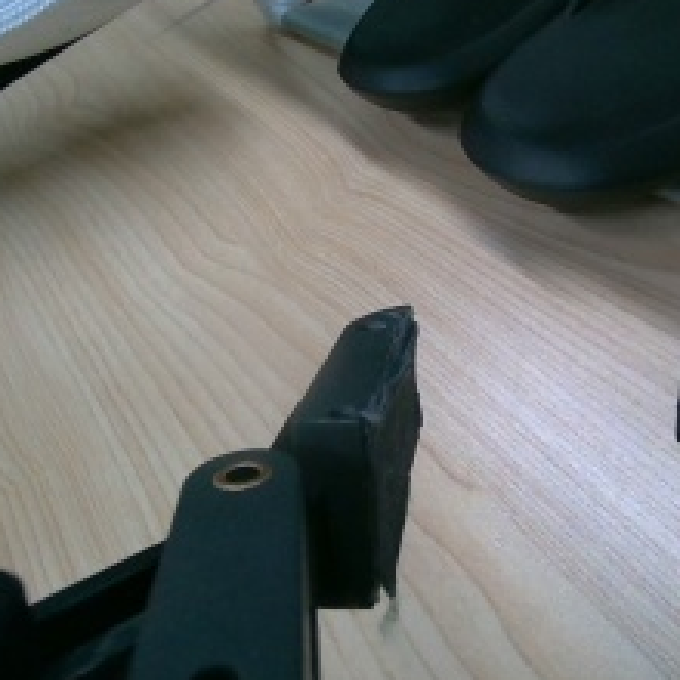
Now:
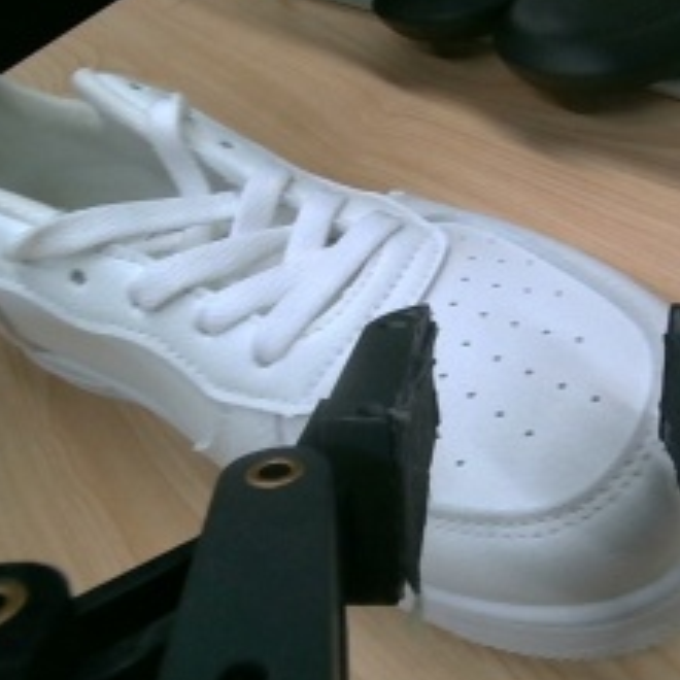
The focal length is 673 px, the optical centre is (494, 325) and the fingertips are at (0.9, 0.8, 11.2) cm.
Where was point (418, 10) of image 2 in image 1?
[382, 77]
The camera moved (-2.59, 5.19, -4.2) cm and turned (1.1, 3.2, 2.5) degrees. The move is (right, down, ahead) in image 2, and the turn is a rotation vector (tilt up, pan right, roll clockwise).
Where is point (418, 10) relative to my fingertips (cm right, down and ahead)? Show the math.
Same point in image 1: (382, 77)
Lens distortion: small
Without the rotation = (382, 77) rotated by (-1.1, -3.2, -2.5) degrees = (333, 95)
Parallax in x = 333 - 418 = -85 px
Pixels from centre = 333 - 494 = -161 px
Depth = (focal length * move right - pixels from centre * move ahead) / parallax = (673 * (-2.59) - (-161) * (-4.2)) / (-85) = (-1743.07 - 676.2) / (-85) = -2419.27 / (-85) = 28.5 cm
Right of the camera = (x - centre x) * depth / focal length = (418 - 494) * 28.5 / 673 = -3.2 cm
Down from the camera = (y - centre y) * depth / focal length = (10 - 325) * 28.5 / 673 = -13.3 cm
Offset = (right, down, depth) - fingertips = (-3.2, -13.3, 28.5) - (0.9, 0.8, 11.2) = (-4.1, -14.1, 17.3) cm
Between the fingers? no
